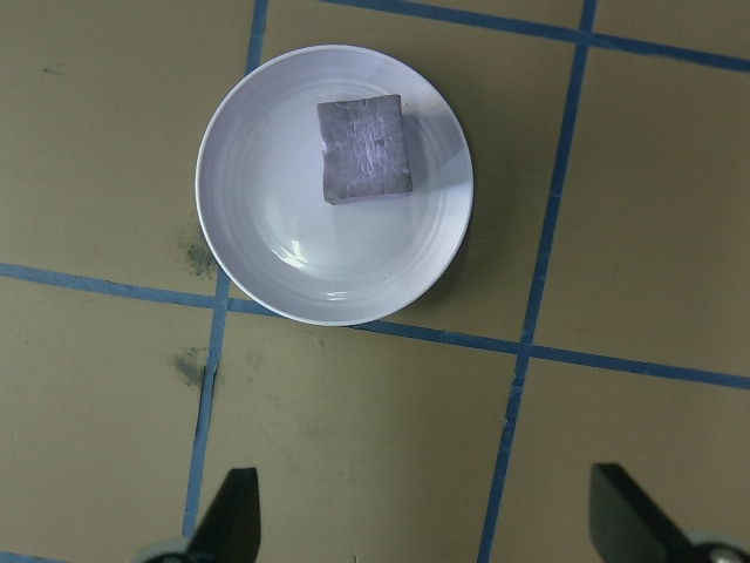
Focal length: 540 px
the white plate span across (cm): 19.9
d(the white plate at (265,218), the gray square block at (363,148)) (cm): 9.7
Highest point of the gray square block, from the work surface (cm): 4.3
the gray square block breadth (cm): 5.5
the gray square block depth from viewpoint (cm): 37.0
